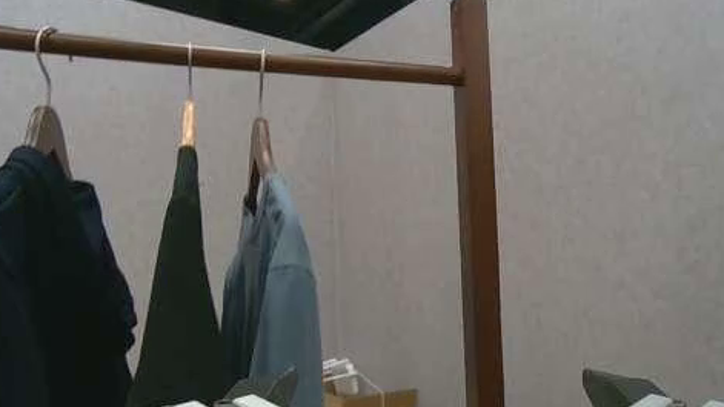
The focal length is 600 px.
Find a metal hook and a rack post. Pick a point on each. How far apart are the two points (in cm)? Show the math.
Metal hook: at (39, 39), depth ≈ 60.9 cm
Rack post: at (469, 8), depth ≈ 76.0 cm
Difference in the image plane ≈ 46.2 cm
Depth difference = 76.0 - 60.9 = 15.1 cm
Total distance = √(difference in the image plane² + depth difference²) = √(46.2² + 15.1²) = 48.6 cm
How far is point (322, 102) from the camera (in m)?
2.666
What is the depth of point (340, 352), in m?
2.585
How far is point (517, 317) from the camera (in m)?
1.791
